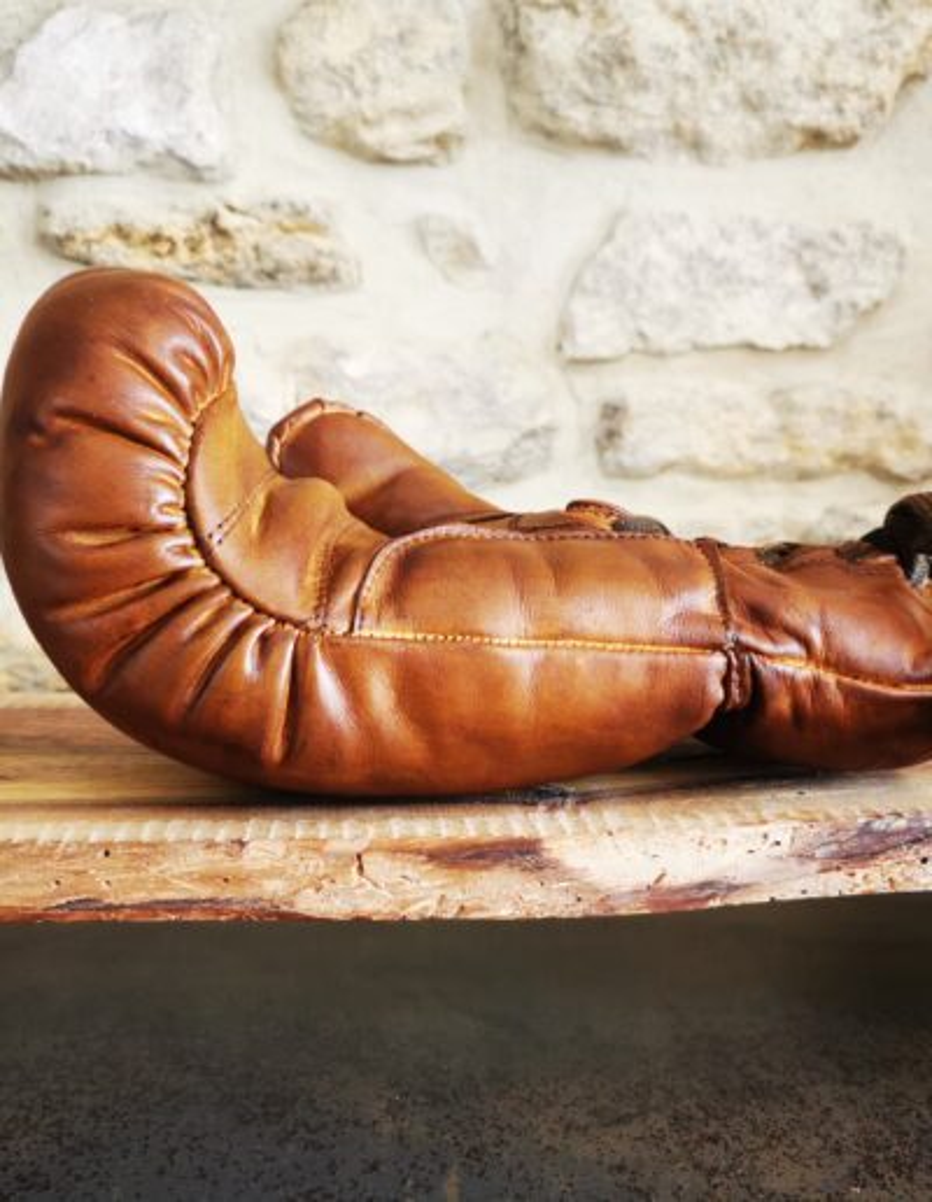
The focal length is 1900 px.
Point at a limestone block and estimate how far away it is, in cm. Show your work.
Pixel: (725, 285)
Edge pixels: (569, 299), (902, 266)
Size in the image = √((902 − 569)² + (299 − 266)²) = 335 px
True size ≈ 16.5 cm
Depth = focal length × true size ÷ size in the image = 1900 × 16.5 ÷ 335 = 93.6 cm
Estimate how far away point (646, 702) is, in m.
0.59
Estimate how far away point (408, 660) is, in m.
0.57
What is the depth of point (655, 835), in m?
0.58
